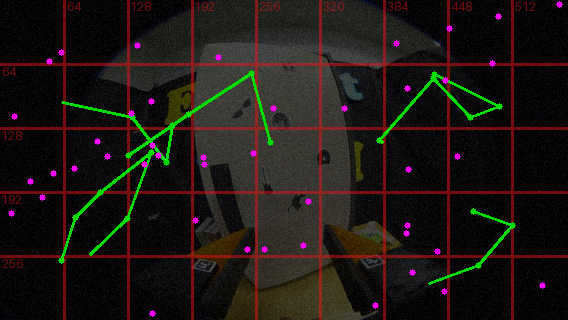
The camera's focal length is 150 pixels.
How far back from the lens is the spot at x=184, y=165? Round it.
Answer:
Estimated at 0.75 metres.
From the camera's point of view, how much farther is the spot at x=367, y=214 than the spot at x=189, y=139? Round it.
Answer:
It's 0.25 metres deeper.
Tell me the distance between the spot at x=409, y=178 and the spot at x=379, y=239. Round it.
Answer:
0.56 metres or so.
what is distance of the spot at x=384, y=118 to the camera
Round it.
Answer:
It's about 0.88 metres away.
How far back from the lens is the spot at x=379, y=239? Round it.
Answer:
I'd say 0.54 metres.
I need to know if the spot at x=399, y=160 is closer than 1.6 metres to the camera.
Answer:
yes
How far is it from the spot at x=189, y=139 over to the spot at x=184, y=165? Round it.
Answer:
They're about 0.18 metres apart.
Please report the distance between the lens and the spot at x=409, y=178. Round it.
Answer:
I'd say 0.77 metres.
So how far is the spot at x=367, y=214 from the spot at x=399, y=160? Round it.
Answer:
approx 0.55 metres
